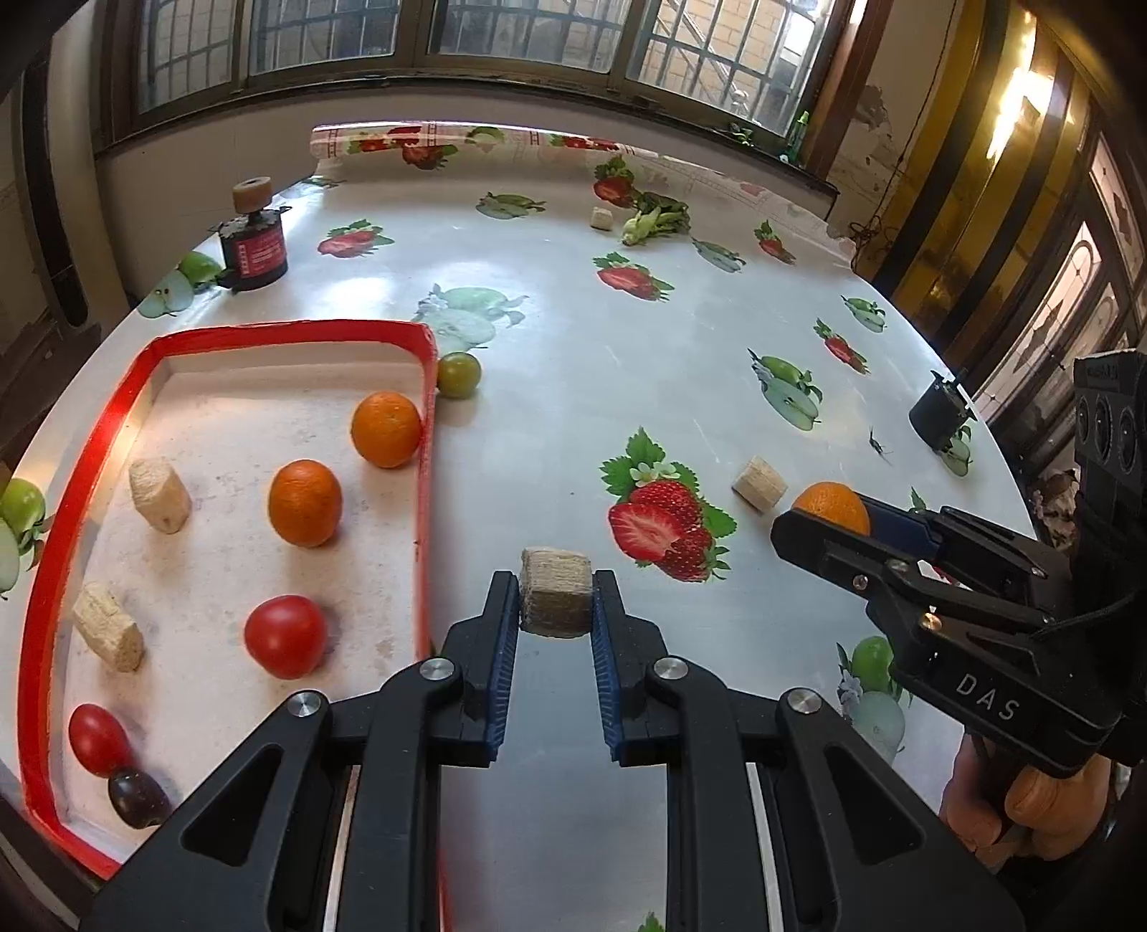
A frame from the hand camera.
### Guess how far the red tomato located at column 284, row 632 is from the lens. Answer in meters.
Roughly 0.13 meters.

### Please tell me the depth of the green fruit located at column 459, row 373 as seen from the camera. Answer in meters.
Roughly 0.24 meters.

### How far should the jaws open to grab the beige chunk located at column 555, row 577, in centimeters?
Roughly 2 centimeters.

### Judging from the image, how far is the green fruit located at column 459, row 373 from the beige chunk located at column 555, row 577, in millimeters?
Roughly 158 millimeters.

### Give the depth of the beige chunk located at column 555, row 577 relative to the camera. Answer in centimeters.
Roughly 11 centimeters.

